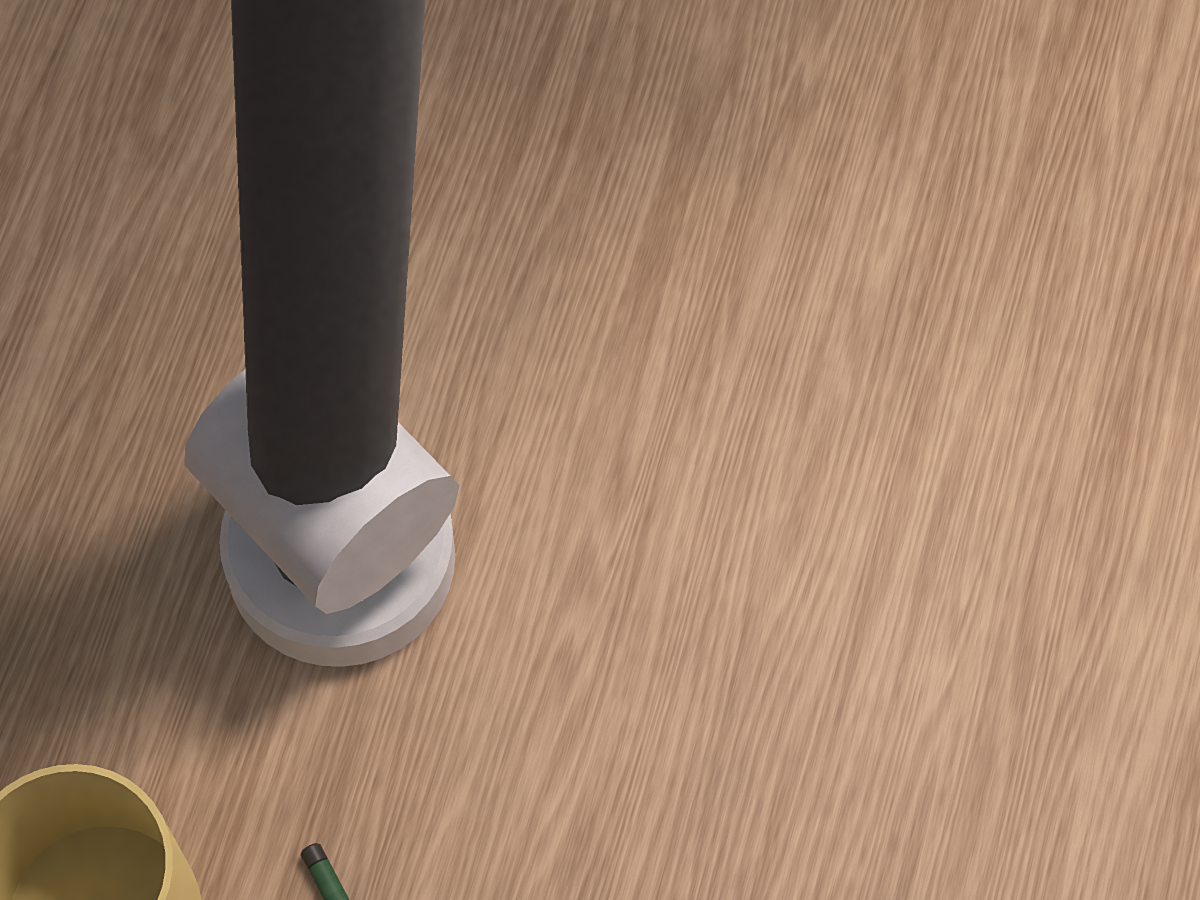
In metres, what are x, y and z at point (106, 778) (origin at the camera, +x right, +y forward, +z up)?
(-0.206, 1.107, -0.137)

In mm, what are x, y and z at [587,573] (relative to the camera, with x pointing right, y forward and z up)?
(-6, 1239, -58)

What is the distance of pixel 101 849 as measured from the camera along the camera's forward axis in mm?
1182

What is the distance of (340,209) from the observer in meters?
0.91

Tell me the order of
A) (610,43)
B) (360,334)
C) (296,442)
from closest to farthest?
(360,334) → (296,442) → (610,43)

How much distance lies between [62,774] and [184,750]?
0.335 feet

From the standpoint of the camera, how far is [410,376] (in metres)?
1.28

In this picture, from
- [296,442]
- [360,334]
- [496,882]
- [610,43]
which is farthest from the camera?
[610,43]

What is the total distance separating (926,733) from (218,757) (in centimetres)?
32.2

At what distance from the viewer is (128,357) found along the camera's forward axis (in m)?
1.28

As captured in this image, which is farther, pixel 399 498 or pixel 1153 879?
pixel 1153 879

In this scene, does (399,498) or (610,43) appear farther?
(610,43)

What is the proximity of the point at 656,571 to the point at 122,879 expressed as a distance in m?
0.28

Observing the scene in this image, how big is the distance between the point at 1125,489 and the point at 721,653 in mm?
210

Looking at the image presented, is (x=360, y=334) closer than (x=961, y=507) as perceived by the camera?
Yes

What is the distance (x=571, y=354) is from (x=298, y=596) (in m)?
0.19

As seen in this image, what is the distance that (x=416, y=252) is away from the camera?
4.281 ft

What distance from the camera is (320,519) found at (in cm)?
110.0

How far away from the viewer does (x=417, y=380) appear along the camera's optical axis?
4.191ft

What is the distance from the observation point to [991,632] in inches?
48.36

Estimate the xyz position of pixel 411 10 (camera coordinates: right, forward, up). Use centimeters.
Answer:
(-5.9, 83.2, 13.8)

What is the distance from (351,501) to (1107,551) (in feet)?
1.22

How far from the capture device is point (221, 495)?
1.13m
